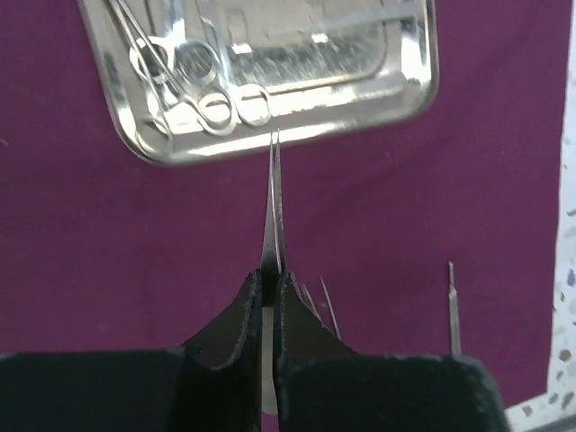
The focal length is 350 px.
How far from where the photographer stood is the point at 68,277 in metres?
0.239

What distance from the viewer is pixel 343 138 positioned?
0.278 meters

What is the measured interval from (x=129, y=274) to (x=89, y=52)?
14.9cm

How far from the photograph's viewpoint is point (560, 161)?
1.160 ft

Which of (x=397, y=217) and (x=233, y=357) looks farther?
(x=397, y=217)

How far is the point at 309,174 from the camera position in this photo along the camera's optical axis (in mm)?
276

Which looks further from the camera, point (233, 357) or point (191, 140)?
point (191, 140)

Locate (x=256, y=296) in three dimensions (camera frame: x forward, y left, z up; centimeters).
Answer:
(11.2, 1.2, -2.5)

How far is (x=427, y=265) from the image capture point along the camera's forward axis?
327 mm

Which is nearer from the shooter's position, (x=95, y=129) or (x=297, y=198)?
(x=95, y=129)

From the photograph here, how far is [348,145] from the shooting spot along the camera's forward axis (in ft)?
0.921

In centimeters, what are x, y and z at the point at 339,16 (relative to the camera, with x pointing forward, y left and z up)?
(25.9, -3.4, 15.1)

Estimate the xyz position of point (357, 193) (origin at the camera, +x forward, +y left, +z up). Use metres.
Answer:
(0.291, -0.053, 0.021)

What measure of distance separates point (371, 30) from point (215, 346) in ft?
0.886

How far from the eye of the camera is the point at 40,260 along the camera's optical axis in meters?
0.232

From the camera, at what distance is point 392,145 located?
0.292 metres

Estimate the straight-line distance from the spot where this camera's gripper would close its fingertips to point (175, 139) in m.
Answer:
0.141

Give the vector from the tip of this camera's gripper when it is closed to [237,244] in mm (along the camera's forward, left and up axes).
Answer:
(121, 35, 5)

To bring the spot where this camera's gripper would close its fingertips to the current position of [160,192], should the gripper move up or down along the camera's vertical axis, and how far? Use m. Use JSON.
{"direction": "up", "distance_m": 0.043}

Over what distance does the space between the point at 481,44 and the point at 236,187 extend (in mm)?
245

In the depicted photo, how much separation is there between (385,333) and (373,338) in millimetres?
13

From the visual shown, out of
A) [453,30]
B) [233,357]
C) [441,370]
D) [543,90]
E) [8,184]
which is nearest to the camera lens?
[441,370]

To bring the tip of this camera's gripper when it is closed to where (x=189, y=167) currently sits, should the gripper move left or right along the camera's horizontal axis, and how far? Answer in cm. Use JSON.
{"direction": "left", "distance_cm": 6.6}

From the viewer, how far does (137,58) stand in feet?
0.736

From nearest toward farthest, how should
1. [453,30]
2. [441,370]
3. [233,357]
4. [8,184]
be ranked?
[441,370]
[233,357]
[8,184]
[453,30]

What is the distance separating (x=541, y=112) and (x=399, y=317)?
240mm

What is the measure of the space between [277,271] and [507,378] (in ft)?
1.280
